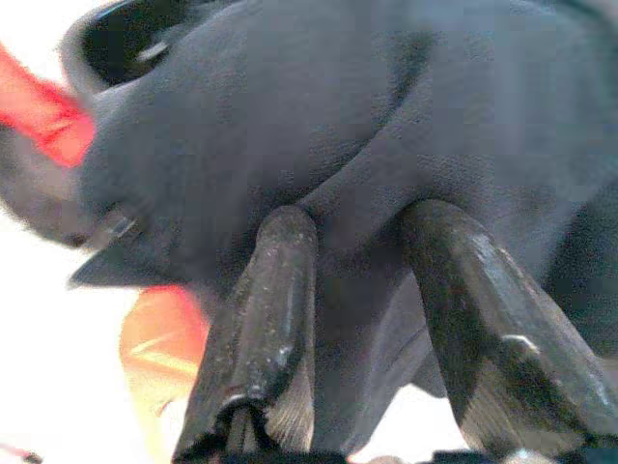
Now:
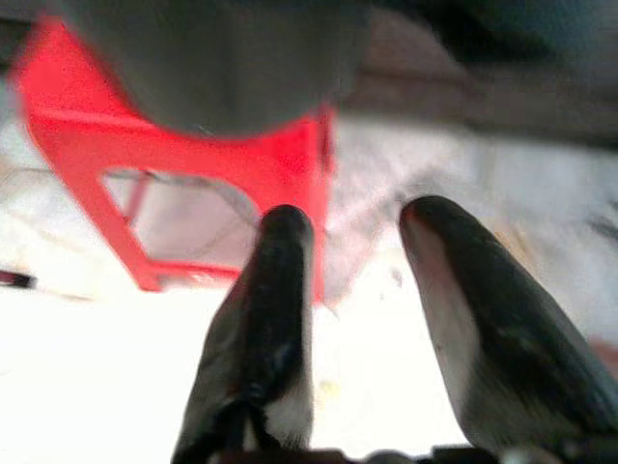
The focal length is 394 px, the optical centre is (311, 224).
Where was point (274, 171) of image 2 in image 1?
hidden
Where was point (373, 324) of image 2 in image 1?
out of view
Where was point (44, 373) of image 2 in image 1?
out of view
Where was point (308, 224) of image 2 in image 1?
moved
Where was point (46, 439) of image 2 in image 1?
out of view
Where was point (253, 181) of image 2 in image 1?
hidden
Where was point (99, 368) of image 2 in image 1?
out of view
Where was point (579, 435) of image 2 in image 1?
on the gripper
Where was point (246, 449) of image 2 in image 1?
on the gripper
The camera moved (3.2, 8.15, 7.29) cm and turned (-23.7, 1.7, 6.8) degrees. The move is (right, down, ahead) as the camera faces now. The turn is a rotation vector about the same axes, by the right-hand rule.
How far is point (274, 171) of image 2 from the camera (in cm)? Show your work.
Same point in image 1: hidden, so can't triangulate
Depth ~ 34.0 cm
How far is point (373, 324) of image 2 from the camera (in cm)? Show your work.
Same point in image 1: out of view, so can't triangulate
Depth ~ 68.6 cm
